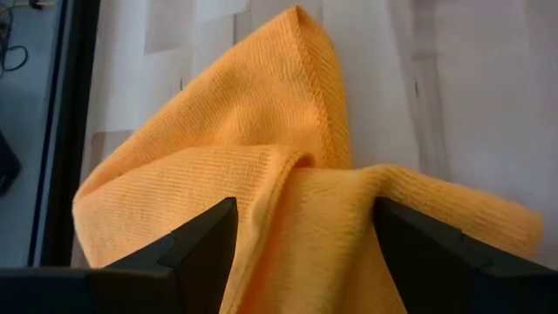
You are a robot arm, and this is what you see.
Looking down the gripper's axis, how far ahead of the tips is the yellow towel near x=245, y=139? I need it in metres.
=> About 0.034 m.
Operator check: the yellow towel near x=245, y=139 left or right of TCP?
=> Left.
